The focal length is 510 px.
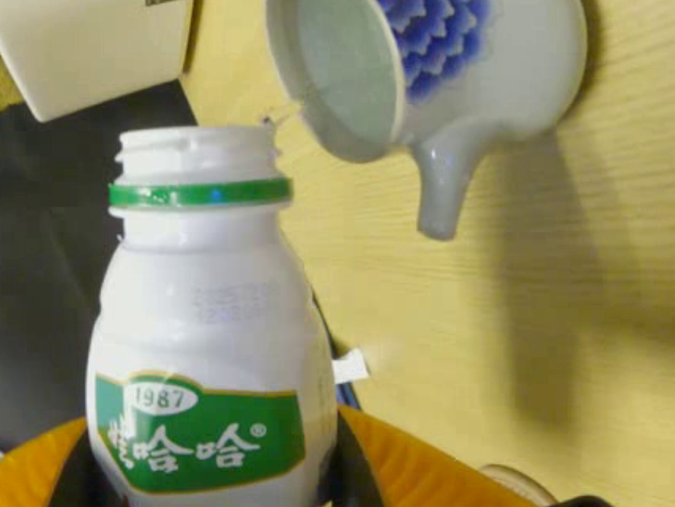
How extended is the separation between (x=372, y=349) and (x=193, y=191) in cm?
32.0

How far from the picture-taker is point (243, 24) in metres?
0.32

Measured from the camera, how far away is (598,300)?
0.573 feet

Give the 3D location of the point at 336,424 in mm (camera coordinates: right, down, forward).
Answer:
(2, 49, 124)

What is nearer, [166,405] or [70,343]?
[166,405]

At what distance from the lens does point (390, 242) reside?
0.979ft

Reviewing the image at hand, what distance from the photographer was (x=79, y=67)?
0.36 m

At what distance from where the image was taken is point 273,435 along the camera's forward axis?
94 millimetres

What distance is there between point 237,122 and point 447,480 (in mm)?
405

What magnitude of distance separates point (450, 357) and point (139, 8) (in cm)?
35.7

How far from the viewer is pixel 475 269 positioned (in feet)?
0.78

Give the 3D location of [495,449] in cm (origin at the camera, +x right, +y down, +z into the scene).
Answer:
(10.4, 13.5, 28.1)

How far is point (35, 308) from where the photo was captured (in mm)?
469

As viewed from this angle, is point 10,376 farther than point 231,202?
Yes

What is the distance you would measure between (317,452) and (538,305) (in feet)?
0.45

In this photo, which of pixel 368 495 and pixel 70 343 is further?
pixel 70 343

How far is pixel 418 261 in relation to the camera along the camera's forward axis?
0.915 ft

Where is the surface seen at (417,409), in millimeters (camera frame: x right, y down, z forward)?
(64, 131, 359)

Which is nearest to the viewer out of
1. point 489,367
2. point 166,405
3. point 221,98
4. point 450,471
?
point 166,405

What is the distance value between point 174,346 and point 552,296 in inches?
6.36

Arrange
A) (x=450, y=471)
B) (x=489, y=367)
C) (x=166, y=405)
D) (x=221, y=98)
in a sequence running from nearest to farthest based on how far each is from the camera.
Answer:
(x=166, y=405), (x=450, y=471), (x=489, y=367), (x=221, y=98)

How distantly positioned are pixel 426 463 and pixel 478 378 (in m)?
0.17

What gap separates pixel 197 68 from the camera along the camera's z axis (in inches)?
18.32
